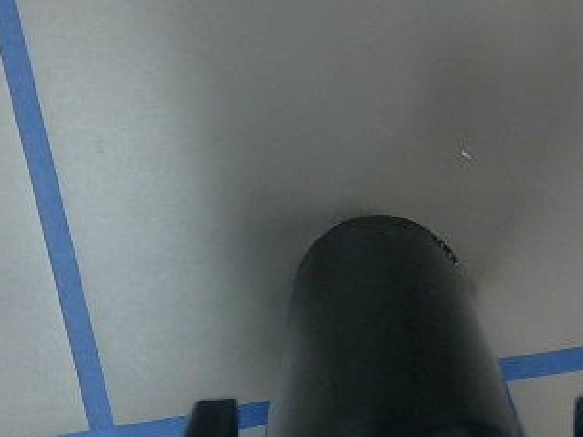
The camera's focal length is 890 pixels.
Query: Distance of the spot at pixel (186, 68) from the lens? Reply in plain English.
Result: Looking through the camera, the spot at pixel (186, 68) is about 32.8 cm away.
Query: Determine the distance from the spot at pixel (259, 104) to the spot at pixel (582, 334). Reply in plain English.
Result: A straight line from the spot at pixel (259, 104) to the spot at pixel (582, 334) would be 15.5 cm long.
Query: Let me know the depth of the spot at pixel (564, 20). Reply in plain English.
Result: The spot at pixel (564, 20) has a depth from the camera of 31.7 cm.
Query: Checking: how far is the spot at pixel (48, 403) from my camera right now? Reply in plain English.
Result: The camera sees the spot at pixel (48, 403) at a depth of 36.8 cm.
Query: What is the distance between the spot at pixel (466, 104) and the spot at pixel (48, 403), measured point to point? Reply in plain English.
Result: In the real scene, the spot at pixel (466, 104) and the spot at pixel (48, 403) are separated by 20.3 cm, point to point.
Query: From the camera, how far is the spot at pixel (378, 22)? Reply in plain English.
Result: From the lens, the spot at pixel (378, 22) is about 32.0 cm away.
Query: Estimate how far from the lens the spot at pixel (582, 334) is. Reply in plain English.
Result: The spot at pixel (582, 334) has a depth from the camera of 35.1 cm.
